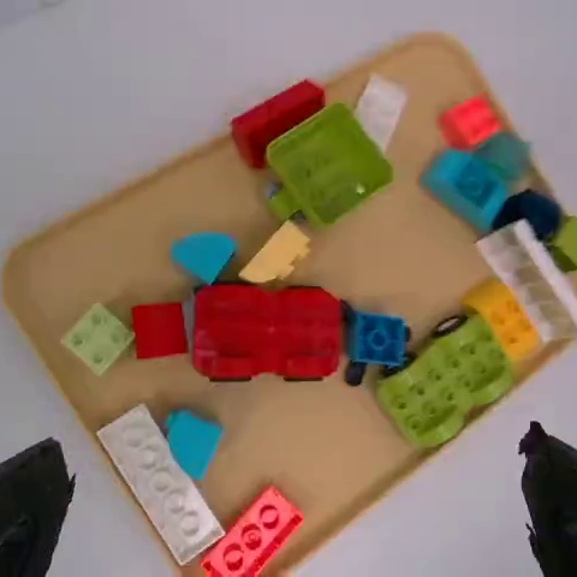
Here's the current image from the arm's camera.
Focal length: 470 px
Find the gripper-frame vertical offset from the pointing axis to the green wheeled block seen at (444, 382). down: 12.3 cm
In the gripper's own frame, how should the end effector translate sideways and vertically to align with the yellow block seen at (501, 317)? right: 15.0 cm; down: 9.4 cm
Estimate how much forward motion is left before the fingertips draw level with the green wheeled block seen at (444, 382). 19.0 cm
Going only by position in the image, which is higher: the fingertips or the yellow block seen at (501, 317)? the yellow block seen at (501, 317)
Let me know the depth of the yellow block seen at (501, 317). 34.2 cm
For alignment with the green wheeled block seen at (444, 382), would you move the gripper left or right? right
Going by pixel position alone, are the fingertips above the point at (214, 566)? yes
